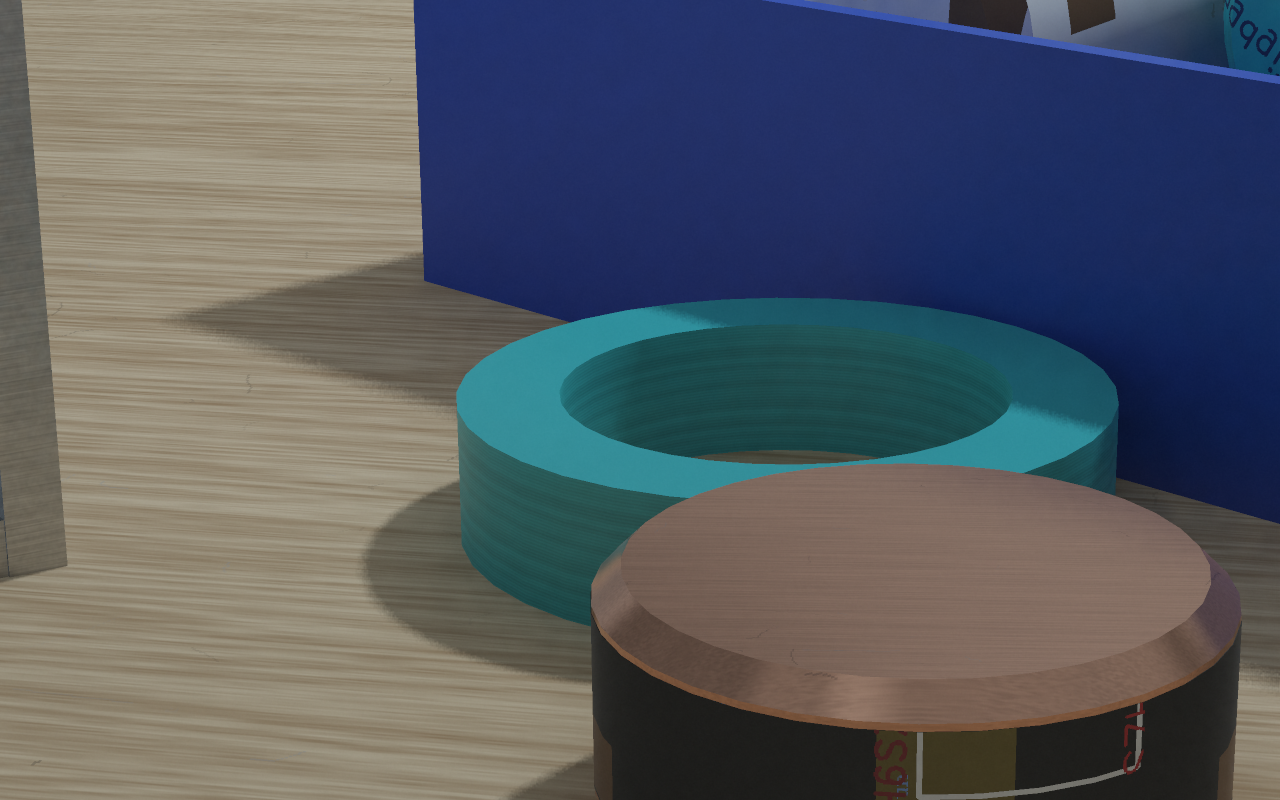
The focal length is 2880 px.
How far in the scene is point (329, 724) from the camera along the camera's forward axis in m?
0.416

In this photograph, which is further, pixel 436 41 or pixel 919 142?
pixel 436 41

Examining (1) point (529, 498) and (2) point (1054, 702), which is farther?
(1) point (529, 498)

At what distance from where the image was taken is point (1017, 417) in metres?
0.468

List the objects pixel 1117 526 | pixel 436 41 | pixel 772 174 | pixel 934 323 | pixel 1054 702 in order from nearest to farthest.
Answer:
pixel 1054 702
pixel 1117 526
pixel 934 323
pixel 772 174
pixel 436 41

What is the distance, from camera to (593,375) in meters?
0.504

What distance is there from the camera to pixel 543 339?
513 millimetres

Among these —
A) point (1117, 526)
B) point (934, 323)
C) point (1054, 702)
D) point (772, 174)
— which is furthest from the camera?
point (772, 174)

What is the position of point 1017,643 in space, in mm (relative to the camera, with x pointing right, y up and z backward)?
(46, -30, -352)

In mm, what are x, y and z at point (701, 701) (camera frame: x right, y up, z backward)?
(7, -37, -350)

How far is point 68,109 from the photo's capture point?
2.673ft

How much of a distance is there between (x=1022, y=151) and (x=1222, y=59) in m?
0.132

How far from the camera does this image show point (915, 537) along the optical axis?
0.386 meters

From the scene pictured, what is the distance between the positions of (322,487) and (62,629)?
0.073 meters

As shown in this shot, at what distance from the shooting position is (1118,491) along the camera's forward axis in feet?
1.654

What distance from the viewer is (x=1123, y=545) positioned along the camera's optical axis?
382 mm

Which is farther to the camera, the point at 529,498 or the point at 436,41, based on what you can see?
the point at 436,41

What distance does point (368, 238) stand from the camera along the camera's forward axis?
0.675 metres

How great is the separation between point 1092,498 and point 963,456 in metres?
0.052

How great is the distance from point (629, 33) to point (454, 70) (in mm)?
56

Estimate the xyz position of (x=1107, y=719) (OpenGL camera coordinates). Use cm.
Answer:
(5.6, -3.8, -34.4)

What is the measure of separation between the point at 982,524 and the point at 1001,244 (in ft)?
0.446

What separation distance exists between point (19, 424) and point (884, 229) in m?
0.166
